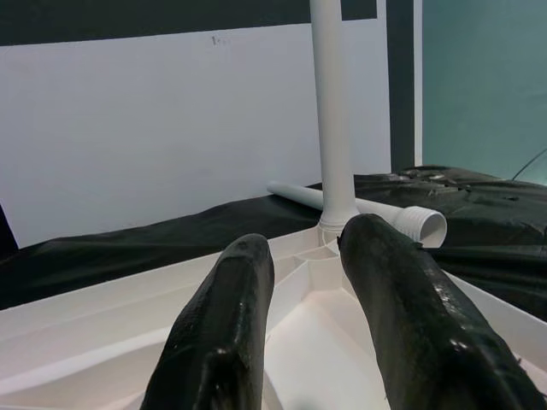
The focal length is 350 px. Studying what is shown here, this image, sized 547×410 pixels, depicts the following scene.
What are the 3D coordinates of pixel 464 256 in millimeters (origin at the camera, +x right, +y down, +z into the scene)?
(200, 57, 367)

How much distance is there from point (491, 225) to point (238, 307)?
0.467 meters

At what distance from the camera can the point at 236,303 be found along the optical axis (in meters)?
0.065

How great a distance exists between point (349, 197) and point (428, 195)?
0.253 metres

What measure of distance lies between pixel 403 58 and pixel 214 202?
1.832 ft

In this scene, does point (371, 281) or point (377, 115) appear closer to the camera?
point (371, 281)

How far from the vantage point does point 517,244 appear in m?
0.378

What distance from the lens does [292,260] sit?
0.362 m

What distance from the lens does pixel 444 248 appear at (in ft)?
1.261

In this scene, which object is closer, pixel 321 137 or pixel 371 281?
pixel 371 281

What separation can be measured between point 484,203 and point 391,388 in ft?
1.756

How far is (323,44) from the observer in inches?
14.22

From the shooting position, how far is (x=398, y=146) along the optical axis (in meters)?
0.875

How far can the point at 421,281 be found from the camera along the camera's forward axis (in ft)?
0.216

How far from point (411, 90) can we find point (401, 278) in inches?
34.79

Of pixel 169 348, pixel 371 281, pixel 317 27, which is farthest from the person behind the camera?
pixel 317 27

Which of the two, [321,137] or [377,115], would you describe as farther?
[377,115]

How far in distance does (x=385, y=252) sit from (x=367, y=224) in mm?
16

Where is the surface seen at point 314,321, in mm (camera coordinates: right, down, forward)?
(33, 104, 303)

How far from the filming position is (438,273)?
6.8cm

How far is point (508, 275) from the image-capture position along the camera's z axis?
13.07 inches

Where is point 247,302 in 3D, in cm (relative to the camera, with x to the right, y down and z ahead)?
(-0.6, 1.9, 6.6)

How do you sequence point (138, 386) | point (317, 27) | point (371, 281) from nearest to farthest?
1. point (371, 281)
2. point (138, 386)
3. point (317, 27)
